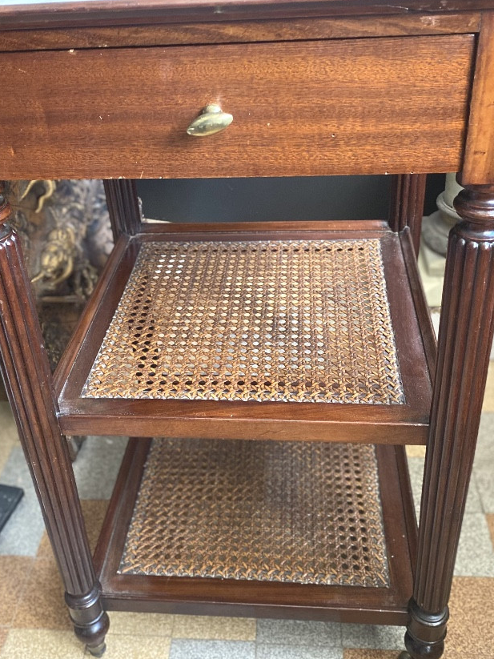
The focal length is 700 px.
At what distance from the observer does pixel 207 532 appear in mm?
1003

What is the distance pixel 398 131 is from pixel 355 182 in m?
0.56

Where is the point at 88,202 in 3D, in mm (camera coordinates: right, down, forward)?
(-288, -231, 1253)

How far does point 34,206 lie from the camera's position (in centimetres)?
109

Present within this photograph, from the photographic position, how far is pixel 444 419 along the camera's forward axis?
71 centimetres

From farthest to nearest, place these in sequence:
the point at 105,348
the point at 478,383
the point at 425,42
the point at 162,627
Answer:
the point at 162,627
the point at 105,348
the point at 478,383
the point at 425,42

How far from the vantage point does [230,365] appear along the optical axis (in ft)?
2.65

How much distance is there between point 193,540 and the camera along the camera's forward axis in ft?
3.25

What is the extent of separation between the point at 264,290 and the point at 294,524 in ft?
1.10

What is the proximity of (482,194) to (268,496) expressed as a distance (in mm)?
612

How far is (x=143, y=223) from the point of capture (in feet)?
3.50

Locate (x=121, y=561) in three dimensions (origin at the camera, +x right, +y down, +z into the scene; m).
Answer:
(-0.17, 0.31, 0.97)

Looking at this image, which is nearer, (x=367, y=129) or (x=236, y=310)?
(x=367, y=129)

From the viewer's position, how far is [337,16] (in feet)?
1.67

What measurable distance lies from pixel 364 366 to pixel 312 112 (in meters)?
0.33

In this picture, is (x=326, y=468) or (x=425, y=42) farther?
(x=326, y=468)

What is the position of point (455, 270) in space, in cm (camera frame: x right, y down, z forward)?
(18, -5, 62)

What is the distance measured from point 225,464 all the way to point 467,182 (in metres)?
0.67

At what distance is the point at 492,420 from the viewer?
1.29m

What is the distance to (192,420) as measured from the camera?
748 millimetres

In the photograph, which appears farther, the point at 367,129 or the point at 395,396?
the point at 395,396

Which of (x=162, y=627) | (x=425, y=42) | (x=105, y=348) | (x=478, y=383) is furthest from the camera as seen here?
(x=162, y=627)

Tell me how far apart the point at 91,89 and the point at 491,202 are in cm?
34
